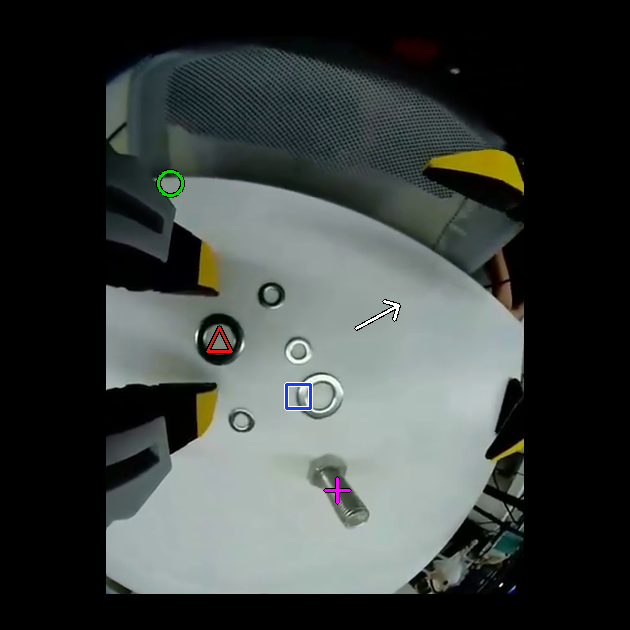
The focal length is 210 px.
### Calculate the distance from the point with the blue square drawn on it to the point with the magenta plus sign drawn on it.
0.076 meters.

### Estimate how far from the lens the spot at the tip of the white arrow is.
0.177 meters.

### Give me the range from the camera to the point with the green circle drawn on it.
0.131 meters.

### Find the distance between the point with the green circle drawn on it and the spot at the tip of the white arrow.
0.241 meters.

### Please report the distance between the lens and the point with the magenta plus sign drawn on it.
0.105 meters.

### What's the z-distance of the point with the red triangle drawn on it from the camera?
0.132 meters.

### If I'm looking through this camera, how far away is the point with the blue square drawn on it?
0.143 meters.

